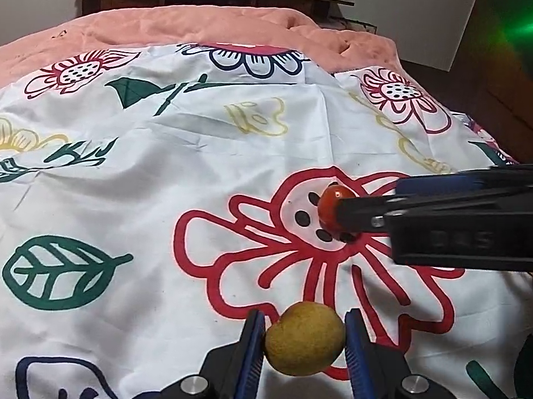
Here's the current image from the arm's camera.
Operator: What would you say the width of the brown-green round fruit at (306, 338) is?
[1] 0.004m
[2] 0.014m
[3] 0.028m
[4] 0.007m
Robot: 3
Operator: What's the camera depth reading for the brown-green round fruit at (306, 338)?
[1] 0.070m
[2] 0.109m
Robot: 2
